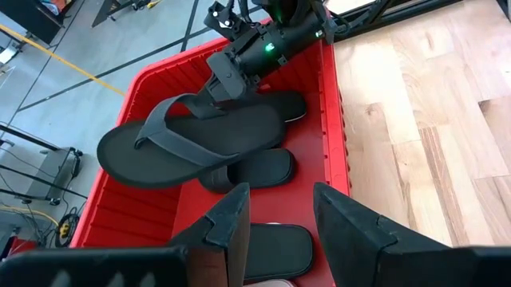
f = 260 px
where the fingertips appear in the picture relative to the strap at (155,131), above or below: below
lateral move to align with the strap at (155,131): 16 cm left
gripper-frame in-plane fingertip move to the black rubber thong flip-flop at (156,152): 16 cm left, 8 cm down
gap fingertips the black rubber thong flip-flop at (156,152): 31 cm
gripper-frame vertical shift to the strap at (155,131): 5 cm down
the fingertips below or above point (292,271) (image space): above
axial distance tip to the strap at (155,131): 25 cm
